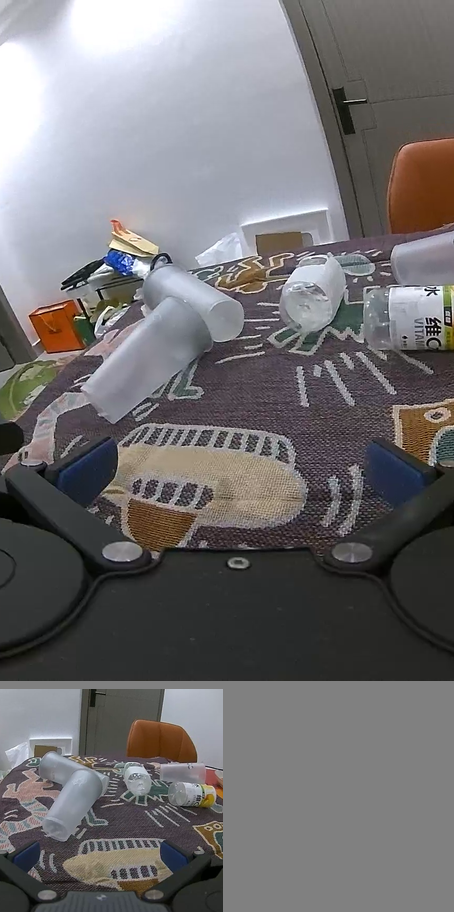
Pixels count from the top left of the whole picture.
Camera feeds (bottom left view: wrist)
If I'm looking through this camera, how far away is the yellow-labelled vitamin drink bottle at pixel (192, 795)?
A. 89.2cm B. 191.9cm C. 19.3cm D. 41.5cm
D
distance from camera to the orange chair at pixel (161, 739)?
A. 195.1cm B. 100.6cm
B
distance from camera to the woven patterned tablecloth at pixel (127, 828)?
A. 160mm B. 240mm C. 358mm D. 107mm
C
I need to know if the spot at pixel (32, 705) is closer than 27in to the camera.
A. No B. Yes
A
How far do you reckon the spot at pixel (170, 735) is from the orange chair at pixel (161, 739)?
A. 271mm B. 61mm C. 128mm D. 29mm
B
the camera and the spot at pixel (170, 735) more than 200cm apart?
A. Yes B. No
B
